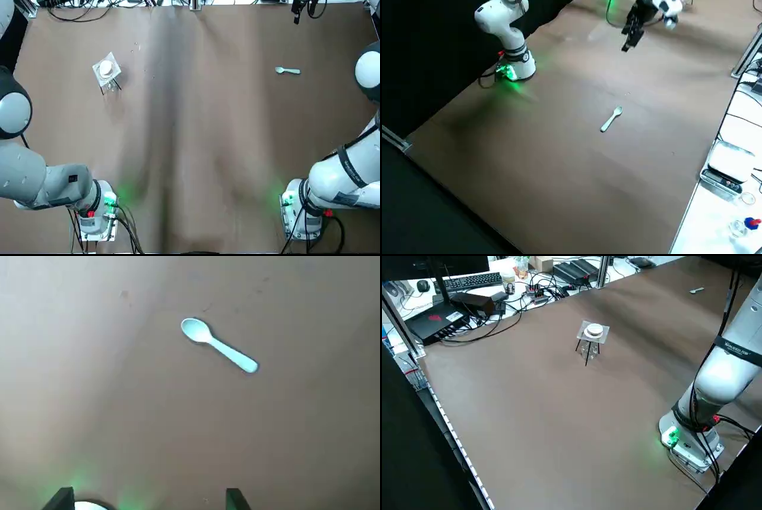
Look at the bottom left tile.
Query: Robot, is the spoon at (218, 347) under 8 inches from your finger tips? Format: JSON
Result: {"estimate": false}
